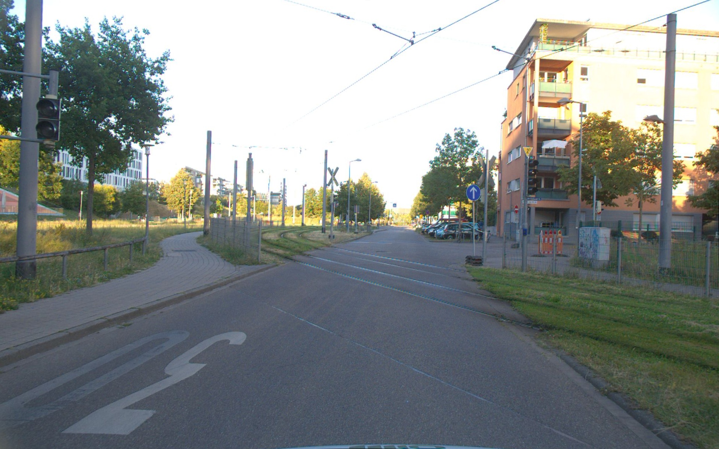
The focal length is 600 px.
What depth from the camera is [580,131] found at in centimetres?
4375

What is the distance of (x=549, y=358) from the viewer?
6795 mm

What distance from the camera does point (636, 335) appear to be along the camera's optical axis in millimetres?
8207

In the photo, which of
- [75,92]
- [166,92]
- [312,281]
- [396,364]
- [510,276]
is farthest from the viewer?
[166,92]

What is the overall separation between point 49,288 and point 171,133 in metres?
23.1

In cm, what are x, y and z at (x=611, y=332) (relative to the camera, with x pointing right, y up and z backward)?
(341, -147, -839)

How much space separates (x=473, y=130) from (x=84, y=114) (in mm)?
32582

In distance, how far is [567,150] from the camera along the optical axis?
48.4 m

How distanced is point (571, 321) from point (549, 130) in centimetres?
4169

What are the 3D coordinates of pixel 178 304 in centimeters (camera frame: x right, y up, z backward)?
(-337, -143, -1089)

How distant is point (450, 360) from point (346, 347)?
1326mm

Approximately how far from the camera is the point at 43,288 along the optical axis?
35.7 feet

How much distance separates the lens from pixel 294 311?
10126mm

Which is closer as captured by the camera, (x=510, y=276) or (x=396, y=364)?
(x=396, y=364)

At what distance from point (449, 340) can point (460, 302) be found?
3.91m

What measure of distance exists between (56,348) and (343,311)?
14.7ft

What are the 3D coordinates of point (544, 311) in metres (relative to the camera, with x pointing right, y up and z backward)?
(3.02, -1.46, -10.21)

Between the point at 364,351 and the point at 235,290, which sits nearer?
the point at 364,351

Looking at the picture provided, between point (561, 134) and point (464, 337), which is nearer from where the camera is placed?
point (464, 337)

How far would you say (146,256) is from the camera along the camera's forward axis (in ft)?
60.3

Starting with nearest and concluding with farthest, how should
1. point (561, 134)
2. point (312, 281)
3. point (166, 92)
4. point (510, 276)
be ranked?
point (312, 281), point (510, 276), point (166, 92), point (561, 134)

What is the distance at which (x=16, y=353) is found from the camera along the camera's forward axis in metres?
6.43

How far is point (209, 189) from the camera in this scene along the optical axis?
3754cm
